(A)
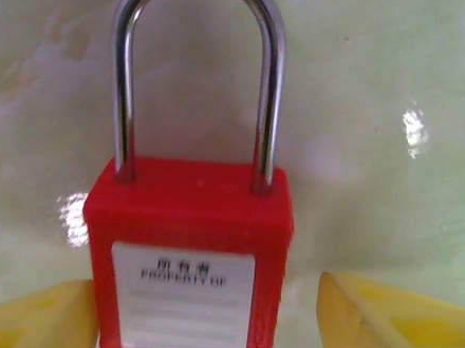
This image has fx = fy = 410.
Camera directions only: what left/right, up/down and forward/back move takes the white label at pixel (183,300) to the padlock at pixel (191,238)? 0.1 in right, then 0.6 in up, then 0.3 in back
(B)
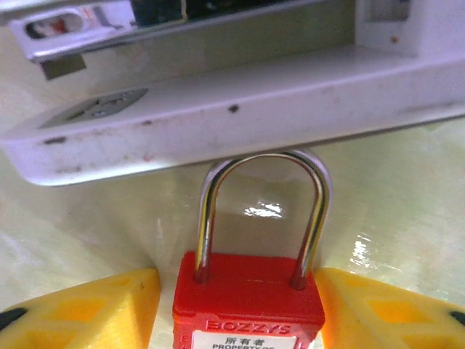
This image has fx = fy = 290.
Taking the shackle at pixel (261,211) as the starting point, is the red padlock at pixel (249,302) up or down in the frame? down
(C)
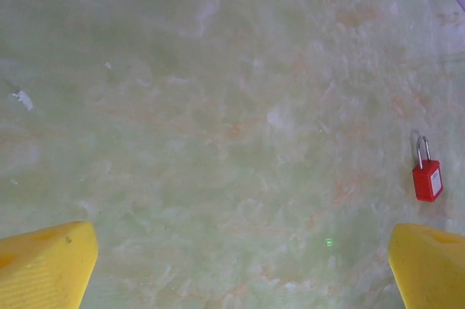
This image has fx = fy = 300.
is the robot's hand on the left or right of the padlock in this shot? left
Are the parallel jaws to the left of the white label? yep
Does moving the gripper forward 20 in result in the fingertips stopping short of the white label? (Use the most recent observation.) nope
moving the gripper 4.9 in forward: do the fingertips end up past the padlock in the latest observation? nope
